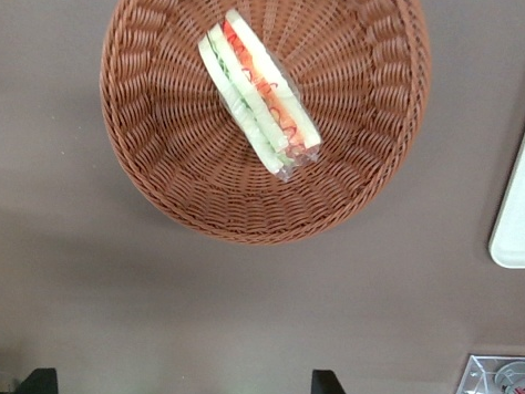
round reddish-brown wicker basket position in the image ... <163, 133>
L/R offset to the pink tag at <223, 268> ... can't see any pink tag
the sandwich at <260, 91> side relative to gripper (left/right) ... right
